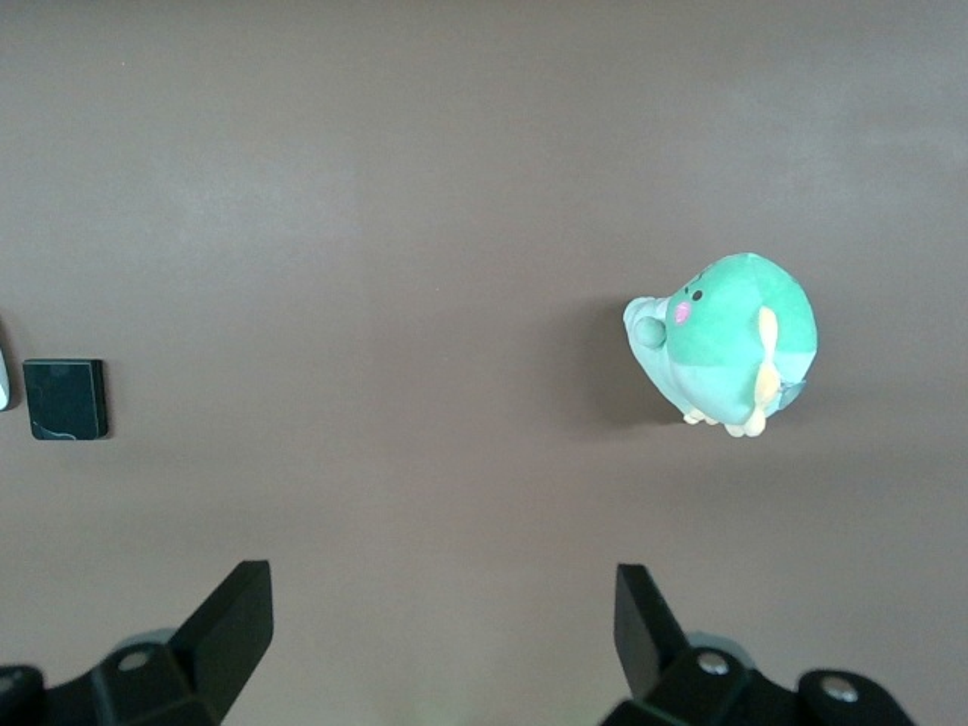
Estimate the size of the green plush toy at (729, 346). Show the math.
True size ≈ 11.5 cm
Endpoints: (697, 275), (764, 421)
Apparent size = √((764 - 697)² + (421 - 275)²) = 161 px
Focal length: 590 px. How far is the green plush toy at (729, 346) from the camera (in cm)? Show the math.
Distance from the camera = focal length · true size / apparent size = 590 · 11.5 / 161 = 42.1 cm
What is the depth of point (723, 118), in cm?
54.6
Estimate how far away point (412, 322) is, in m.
0.587
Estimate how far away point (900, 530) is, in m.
0.598
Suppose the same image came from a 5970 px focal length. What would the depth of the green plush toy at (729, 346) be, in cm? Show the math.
Distance from the camera = focal length · true size / apparent size = 5970 · 11.5 / 161 = 426.4 cm
